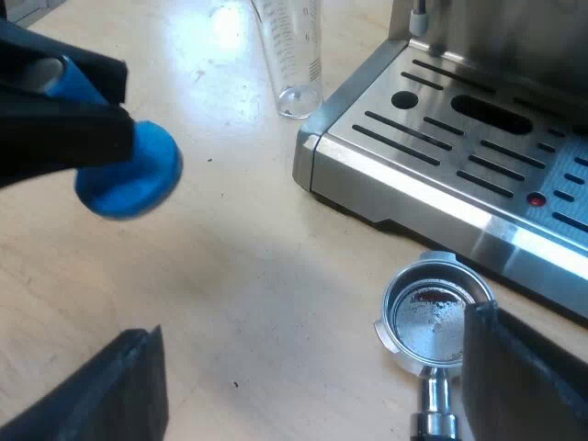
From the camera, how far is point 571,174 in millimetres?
345

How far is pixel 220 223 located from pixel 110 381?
0.34 meters

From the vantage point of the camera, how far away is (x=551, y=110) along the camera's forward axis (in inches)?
14.86

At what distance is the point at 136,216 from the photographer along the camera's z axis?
0.25 m

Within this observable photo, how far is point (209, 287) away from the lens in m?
0.39

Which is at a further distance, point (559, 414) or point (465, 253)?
point (465, 253)

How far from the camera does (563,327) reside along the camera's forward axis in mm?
349

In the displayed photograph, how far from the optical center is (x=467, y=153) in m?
0.36

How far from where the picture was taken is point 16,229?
0.43 metres

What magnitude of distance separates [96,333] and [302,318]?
13.8 centimetres

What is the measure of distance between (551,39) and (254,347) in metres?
0.27

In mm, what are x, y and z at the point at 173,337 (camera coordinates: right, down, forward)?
(-85, 70, 369)

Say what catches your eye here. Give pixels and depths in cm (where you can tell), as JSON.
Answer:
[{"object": "bench", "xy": [230, 276], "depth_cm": 39.2}, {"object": "metal holder", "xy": [436, 312], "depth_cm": 31.3}, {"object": "measuring glass", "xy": [292, 55]}]

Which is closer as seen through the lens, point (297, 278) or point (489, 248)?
point (489, 248)

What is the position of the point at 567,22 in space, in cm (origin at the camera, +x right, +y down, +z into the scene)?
(16.3, -12.9, 34.9)

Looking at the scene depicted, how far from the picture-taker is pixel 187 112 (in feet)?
1.62

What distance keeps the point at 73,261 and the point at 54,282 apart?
0.065 feet

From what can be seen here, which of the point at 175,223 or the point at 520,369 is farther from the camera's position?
the point at 175,223
